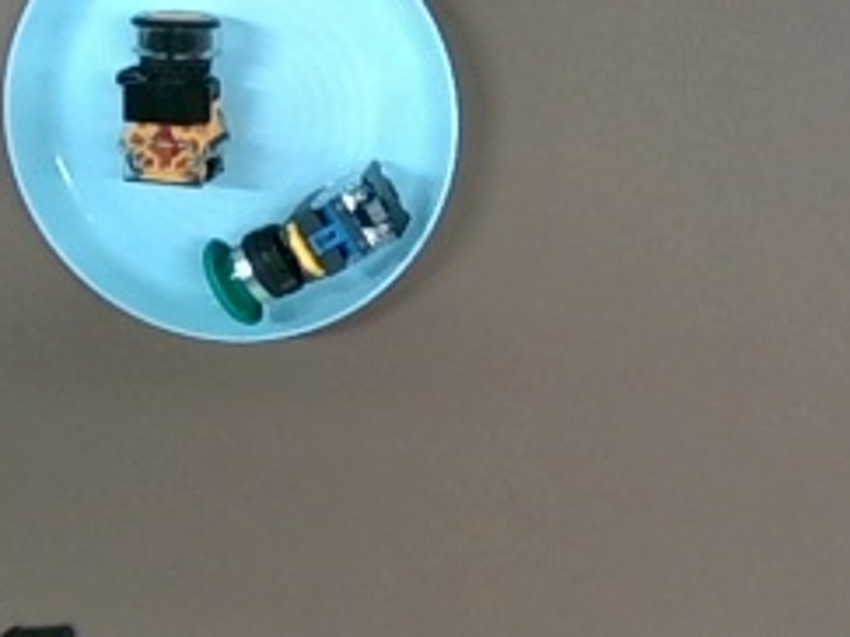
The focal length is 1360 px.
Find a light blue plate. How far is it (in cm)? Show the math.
Pixel: (334, 68)
Endpoints: (5, 115), (456, 115)
Size in pixels = 456 - 5 = 451 px
Real size ≈ 18.4 cm
Distance from the camera = focal length × real size / size in pixels = 1360 × 18.4 / 451 = 55.5 cm
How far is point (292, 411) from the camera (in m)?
0.580
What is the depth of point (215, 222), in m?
0.563
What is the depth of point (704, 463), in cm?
57.7
